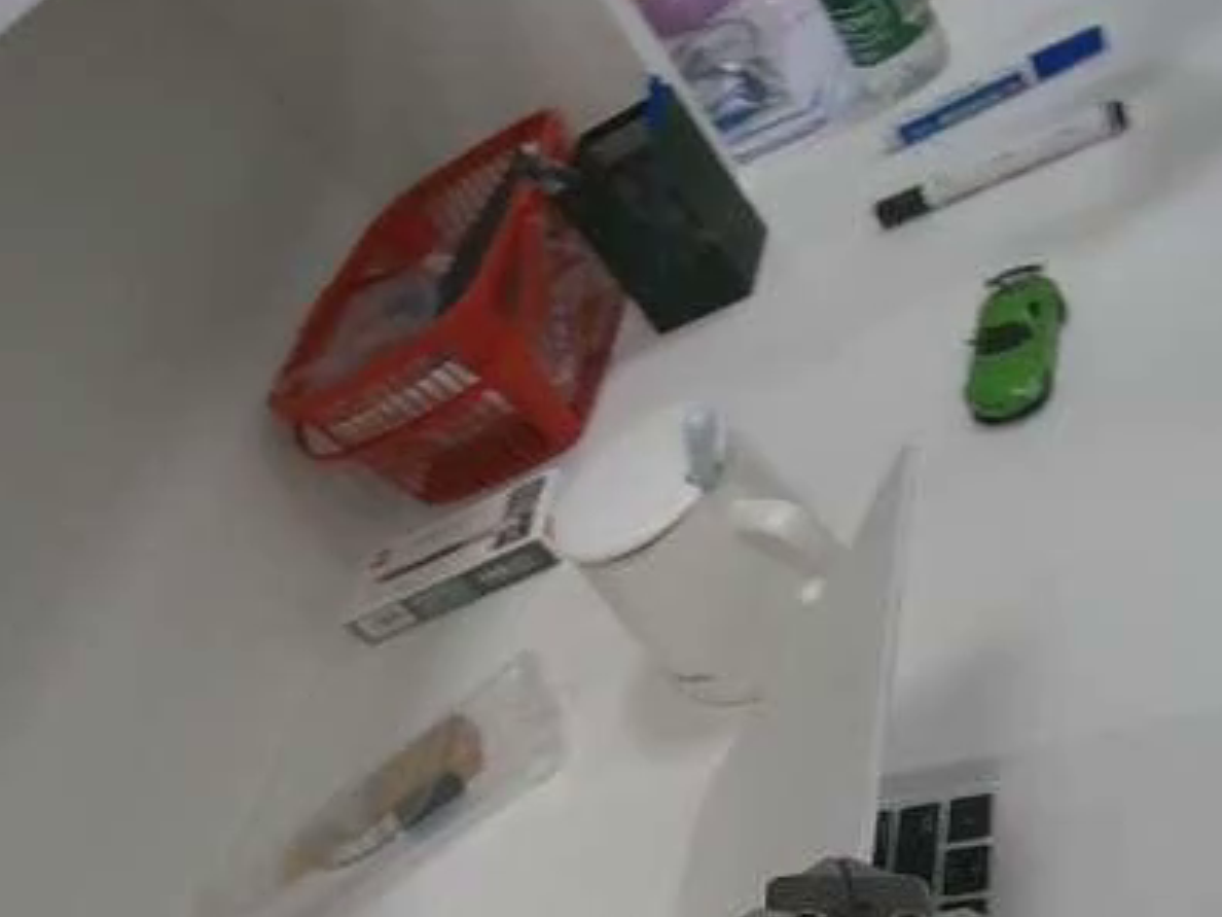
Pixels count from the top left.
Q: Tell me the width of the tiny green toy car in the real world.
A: About 1.4 inches.
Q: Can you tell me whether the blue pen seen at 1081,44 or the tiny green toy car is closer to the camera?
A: The tiny green toy car.
